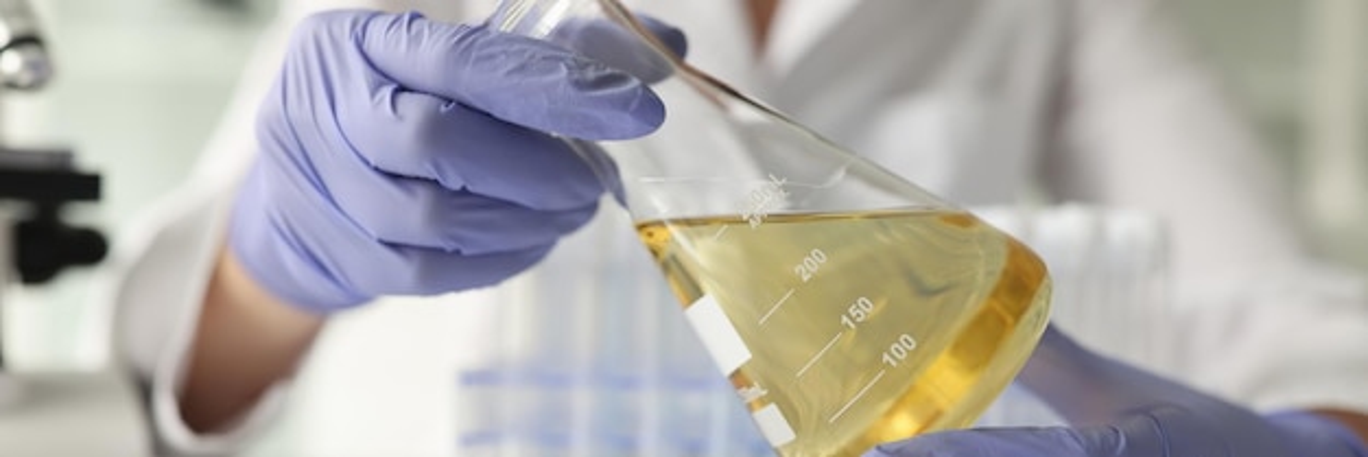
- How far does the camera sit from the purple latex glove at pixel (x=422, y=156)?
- about 23 inches
